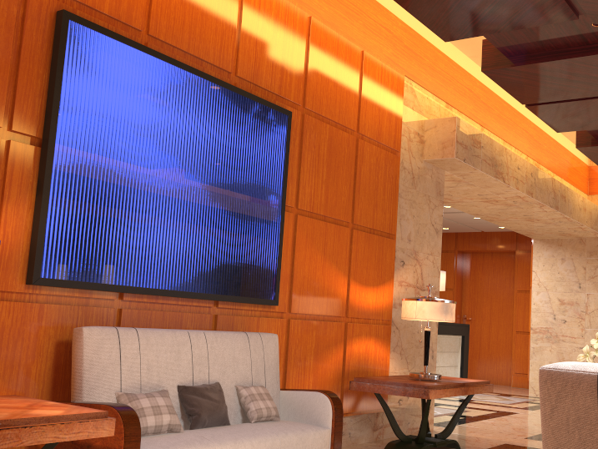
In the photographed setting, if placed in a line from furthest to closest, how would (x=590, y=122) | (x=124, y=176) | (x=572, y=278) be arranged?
1. (x=572, y=278)
2. (x=590, y=122)
3. (x=124, y=176)

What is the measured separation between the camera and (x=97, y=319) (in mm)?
4184

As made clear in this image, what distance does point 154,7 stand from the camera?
458 centimetres

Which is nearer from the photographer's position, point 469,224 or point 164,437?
point 164,437

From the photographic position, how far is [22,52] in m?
3.86

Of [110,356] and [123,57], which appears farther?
[123,57]

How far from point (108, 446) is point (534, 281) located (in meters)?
10.6

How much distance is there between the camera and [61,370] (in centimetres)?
399

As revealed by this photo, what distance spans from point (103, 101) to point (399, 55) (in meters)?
3.70

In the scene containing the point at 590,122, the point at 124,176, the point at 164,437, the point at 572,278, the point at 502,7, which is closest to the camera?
the point at 164,437

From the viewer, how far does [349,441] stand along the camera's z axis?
628cm

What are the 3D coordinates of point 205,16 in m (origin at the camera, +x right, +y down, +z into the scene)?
(-0.61, -1.37, 4.93)

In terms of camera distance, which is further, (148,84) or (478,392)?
(478,392)

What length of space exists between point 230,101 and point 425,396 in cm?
260

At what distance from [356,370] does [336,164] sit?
177 cm

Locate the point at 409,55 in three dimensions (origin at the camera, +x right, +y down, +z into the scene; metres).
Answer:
(1.09, -1.67, 7.27)

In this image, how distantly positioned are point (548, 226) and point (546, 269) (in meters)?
1.61

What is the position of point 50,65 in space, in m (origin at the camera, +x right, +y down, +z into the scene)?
(-1.30, -0.83, 3.99)

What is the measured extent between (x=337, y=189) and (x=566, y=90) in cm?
240

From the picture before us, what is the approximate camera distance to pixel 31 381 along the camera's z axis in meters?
3.85

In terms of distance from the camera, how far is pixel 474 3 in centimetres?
507

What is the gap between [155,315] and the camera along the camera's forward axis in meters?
4.53

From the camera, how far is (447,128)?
24.2 feet
